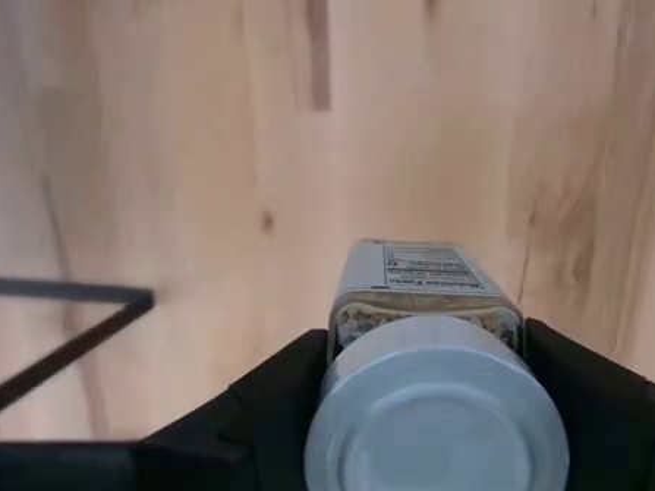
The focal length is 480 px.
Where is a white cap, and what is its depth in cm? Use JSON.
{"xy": [437, 452], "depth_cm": 7.3}
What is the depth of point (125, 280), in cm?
29.2
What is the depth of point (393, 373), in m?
0.072
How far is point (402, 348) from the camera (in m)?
0.073
